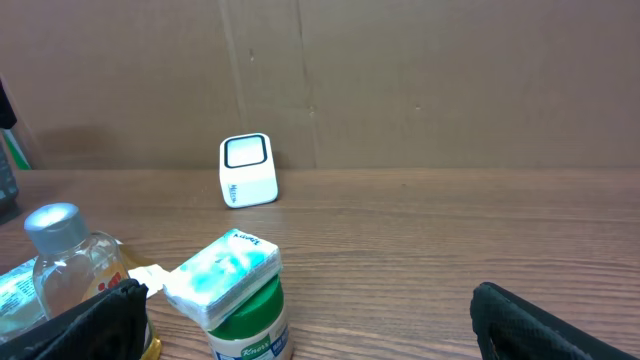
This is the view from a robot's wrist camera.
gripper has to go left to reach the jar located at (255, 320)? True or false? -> True.
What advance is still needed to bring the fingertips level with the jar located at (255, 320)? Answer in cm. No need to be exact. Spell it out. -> Ten centimetres.
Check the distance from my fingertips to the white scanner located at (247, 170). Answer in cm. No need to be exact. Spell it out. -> Forty-five centimetres.
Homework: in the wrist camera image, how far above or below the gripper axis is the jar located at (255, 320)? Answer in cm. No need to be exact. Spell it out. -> Down: twelve centimetres.
